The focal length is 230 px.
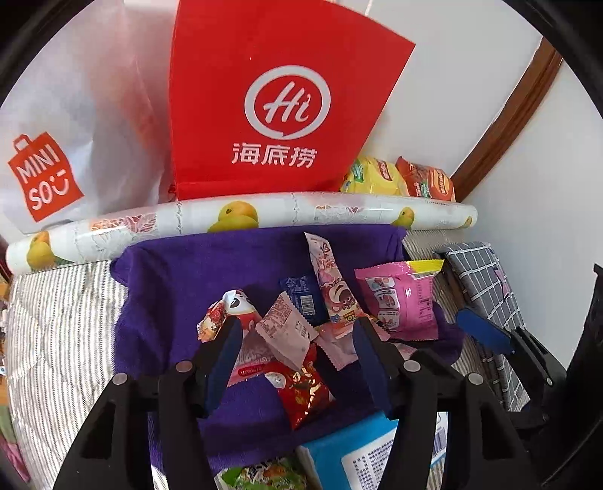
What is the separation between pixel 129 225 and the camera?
0.591 feet

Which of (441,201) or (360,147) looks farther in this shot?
(441,201)

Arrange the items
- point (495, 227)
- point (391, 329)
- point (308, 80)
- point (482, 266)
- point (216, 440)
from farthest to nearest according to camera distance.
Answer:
point (495, 227), point (482, 266), point (391, 329), point (308, 80), point (216, 440)

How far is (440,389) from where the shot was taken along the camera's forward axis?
0.064 m

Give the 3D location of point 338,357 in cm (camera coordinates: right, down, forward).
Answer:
(3.8, 8.6, 19.5)

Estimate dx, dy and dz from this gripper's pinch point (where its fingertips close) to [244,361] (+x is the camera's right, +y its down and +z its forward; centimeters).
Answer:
(-3.8, 3.7, 2.3)

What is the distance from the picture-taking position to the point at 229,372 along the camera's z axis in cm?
9.1

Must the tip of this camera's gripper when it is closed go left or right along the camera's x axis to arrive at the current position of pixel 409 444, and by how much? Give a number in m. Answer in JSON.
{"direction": "right", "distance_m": 0.030}

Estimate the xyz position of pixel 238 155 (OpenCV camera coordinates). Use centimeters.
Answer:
(-6.3, -11.5, 22.5)

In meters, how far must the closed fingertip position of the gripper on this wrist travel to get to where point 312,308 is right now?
0.101

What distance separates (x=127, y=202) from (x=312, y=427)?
0.287 m

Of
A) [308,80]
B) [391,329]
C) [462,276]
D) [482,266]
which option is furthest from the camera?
[482,266]

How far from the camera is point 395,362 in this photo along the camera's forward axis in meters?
0.078

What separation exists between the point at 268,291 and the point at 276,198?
99 millimetres

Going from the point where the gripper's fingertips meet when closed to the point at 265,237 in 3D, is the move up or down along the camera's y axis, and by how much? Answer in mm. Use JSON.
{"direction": "up", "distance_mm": 61}

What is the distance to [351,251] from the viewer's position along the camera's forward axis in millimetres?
297

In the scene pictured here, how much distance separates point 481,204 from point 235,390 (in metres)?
0.727

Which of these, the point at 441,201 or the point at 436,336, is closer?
the point at 436,336

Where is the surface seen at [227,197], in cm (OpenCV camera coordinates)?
(-7.2, -6.7, 22.4)

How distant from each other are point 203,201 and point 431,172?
47.1 cm

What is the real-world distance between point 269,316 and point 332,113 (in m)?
0.207

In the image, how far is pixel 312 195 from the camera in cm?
25.9

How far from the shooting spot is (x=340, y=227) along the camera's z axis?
11.12 inches

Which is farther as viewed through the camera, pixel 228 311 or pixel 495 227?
pixel 495 227

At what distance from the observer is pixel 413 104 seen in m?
0.316

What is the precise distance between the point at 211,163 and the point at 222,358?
211mm

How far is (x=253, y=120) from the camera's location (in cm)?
19.2
